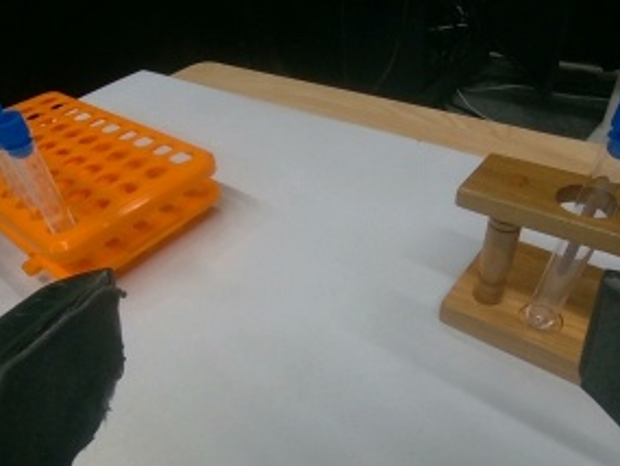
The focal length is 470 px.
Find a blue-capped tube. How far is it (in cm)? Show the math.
Location: (9, 127)
Edges: (1, 113), (60, 232)
Size in pixels = sqrt((60 - 1)**2 + (232 - 113)**2) = 133 px
Actual size ~ 6.9 cm
Distance from the camera = focal length * actual size / size in pixels = 470 * 6.9 / 133 = 24.4 cm
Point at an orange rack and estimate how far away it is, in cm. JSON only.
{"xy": [138, 188], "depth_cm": 29.9}
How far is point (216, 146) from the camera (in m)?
0.429
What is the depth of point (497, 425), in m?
0.206
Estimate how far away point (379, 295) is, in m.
0.272
